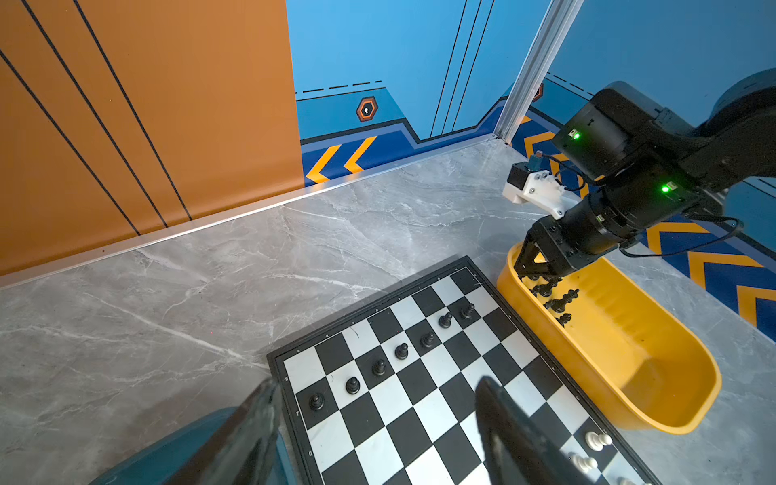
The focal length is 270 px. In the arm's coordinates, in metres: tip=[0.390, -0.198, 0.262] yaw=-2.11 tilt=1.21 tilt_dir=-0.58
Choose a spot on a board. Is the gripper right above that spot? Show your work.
Board: pixel (394, 433)
Going straight down, the gripper lands at: (346, 464)
Offset right in the picture ≈ 0.048 m
Offset up in the picture ≈ 0.024 m
Picture right, in the arm's axes = (cos(yaw), sin(yaw)) = (cos(-2.11), sin(-2.11)) = (-0.513, -0.858)
Picture up, in the arm's axes = (-sin(yaw), cos(yaw)) = (0.858, -0.513)
Move = offset right × picture right + offset up × picture up = 0.048 × (-0.513, -0.858) + 0.024 × (0.858, -0.513) = (-0.004, -0.053) m
Goal = tip + move = (0.390, -0.198) + (-0.004, -0.053) = (0.386, -0.251) m
Length of the move = √((-0.004)² + (-0.053)²) = 0.053 m
Lined up (within 0.02 m)? 0.053 ≥ 0.02, so no
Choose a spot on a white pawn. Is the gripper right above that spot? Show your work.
White pawn: pixel (596, 440)
Going straight down, the gripper lands at: (346, 464)
Offset right in the picture ≈ 0.264 m
Offset up in the picture ≈ 0.020 m
Picture right, in the arm's axes = (cos(yaw), sin(yaw)) = (cos(-2.11), sin(-2.11)) = (-0.513, -0.858)
Picture up, in the arm's axes = (-sin(yaw), cos(yaw)) = (0.858, -0.513)
Move = offset right × picture right + offset up × picture up = 0.264 × (-0.513, -0.858) + 0.020 × (0.858, -0.513) = (-0.118, -0.237) m
Goal = tip + move = (0.390, -0.198) + (-0.118, -0.237) = (0.272, -0.435) m
Length of the move = √((-0.118)² + (-0.237)²) = 0.265 m
Lined up (within 0.02 m)? 0.265 ≥ 0.02, so no
